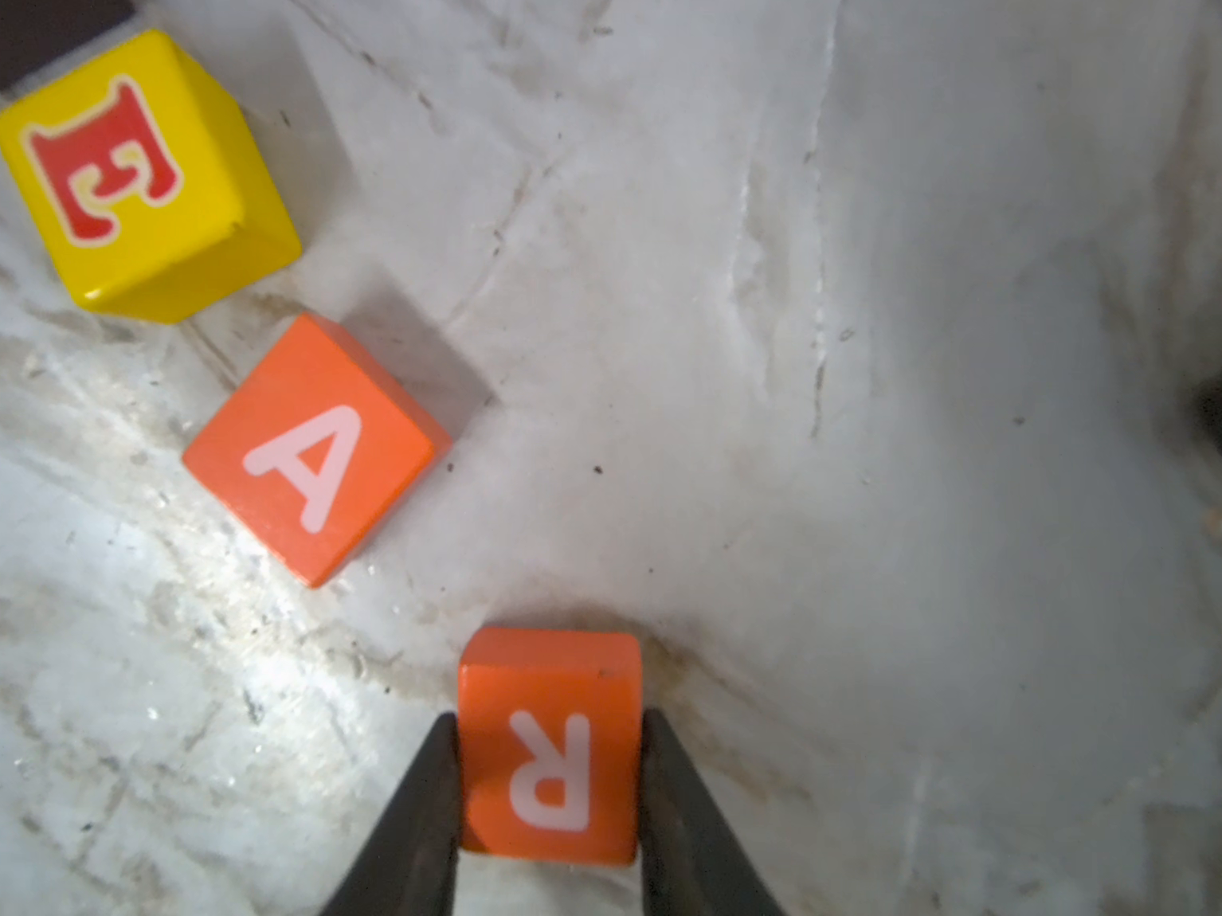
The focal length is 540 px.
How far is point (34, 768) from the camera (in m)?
0.10
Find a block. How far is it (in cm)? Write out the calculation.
Position in the image: (548, 711)
Edge pixels: (460, 742), (640, 750)
Apparent size = sqrt((640 - 460)^2 + (750 - 742)^2) = 180 px
True size ≈ 2.8 cm
Depth = focal length * true size / apparent size = 540 * 2.8 / 180 = 8.4 cm
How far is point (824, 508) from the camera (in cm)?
9.9
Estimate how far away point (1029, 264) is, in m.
0.10
